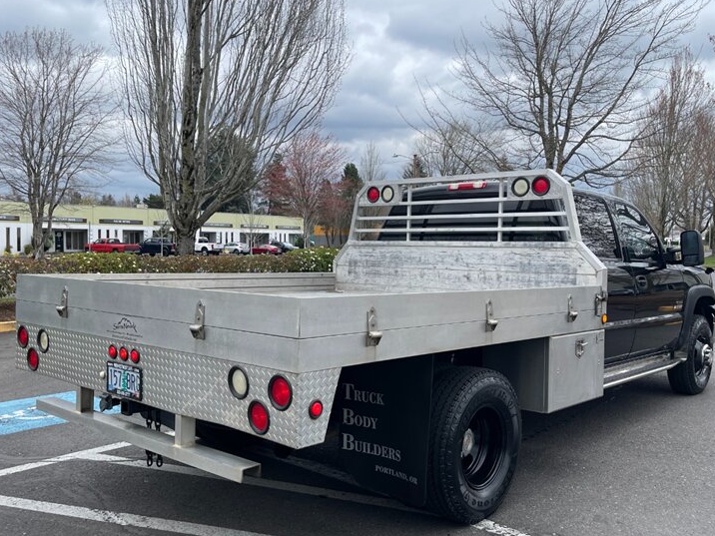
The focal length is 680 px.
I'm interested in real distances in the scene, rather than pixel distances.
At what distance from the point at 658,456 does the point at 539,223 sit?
208 centimetres

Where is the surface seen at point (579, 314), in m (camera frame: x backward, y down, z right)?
(-4.67, 0.32, 1.53)

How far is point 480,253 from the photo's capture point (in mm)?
5745

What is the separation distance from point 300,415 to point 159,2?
13323 millimetres

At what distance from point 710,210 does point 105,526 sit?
49.1m

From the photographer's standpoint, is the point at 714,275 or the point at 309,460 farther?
the point at 714,275

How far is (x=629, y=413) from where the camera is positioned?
669 centimetres

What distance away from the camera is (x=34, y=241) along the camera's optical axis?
23786mm

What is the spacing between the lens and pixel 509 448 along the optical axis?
421cm

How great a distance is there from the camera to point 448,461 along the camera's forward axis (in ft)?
12.1

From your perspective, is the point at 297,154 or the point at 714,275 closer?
the point at 714,275

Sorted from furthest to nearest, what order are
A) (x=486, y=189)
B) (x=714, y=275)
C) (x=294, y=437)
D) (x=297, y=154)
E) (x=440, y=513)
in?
(x=297, y=154)
(x=714, y=275)
(x=486, y=189)
(x=440, y=513)
(x=294, y=437)

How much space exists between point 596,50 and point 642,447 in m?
10.4

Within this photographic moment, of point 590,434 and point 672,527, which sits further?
point 590,434

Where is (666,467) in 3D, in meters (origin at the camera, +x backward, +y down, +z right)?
(-5.12, 1.50, 2.33)

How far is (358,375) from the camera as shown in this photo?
3857 millimetres

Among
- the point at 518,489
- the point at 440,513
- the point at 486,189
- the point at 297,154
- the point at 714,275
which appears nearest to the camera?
the point at 440,513

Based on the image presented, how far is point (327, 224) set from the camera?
4783cm

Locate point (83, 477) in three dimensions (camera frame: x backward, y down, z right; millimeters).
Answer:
(-4693, 1446, -1889)

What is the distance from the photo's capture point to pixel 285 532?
387cm

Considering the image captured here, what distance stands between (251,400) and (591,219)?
3836 millimetres

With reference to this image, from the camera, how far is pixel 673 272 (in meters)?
6.80

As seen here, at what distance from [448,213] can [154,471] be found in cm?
332
